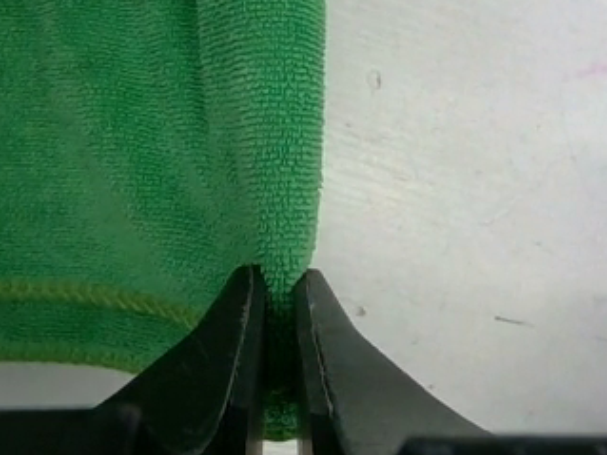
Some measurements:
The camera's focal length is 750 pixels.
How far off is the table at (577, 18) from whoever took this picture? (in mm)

Approximately 235 millimeters

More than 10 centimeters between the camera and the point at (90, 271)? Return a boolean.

True

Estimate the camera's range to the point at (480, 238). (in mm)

Approximately 226 millimeters

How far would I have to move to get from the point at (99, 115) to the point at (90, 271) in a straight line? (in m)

Approximately 0.037 meters

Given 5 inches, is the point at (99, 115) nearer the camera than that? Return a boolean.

False

